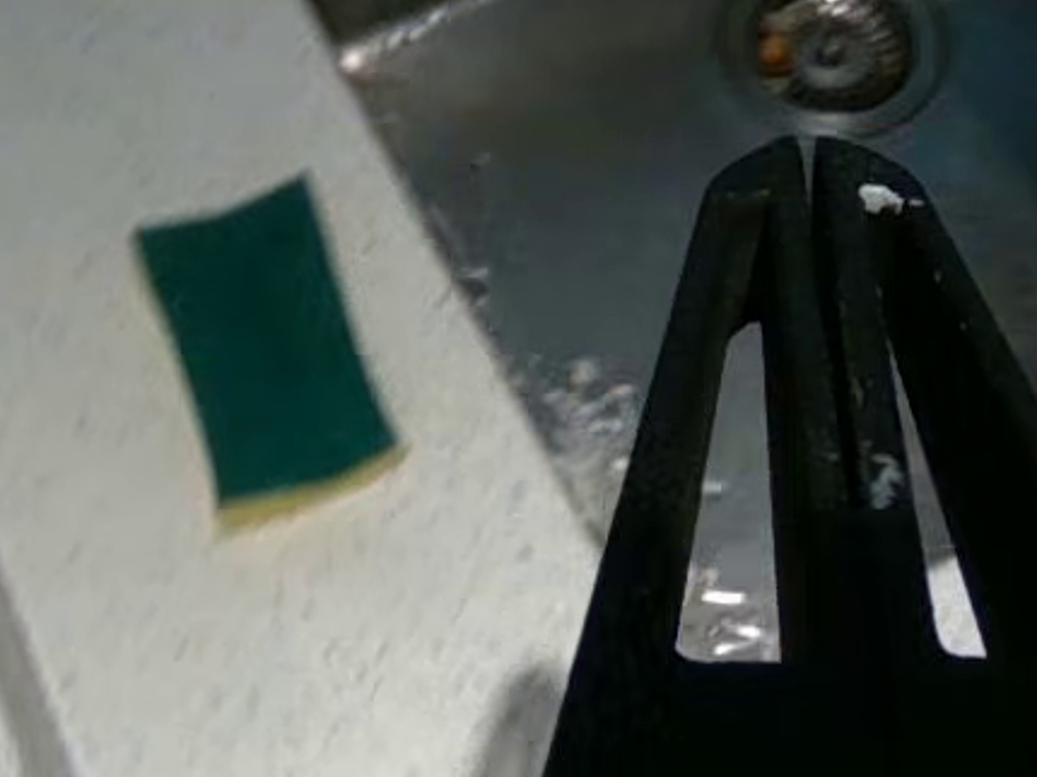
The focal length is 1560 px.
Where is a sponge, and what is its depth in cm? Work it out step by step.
Pixel: (237, 264)
Opposite edges: (189, 378), (348, 327)
Size in pixels = √((348 − 189)² + (378 − 327)²) = 167 px
Physical size ≈ 4.9 cm
Depth = focal length × physical size / size in pixels = 1560 × 4.9 / 167 = 45.8 cm
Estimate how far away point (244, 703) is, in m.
0.433
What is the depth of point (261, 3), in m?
0.541
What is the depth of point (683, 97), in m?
0.783
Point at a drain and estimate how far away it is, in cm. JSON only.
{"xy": [828, 47], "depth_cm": 79.7}
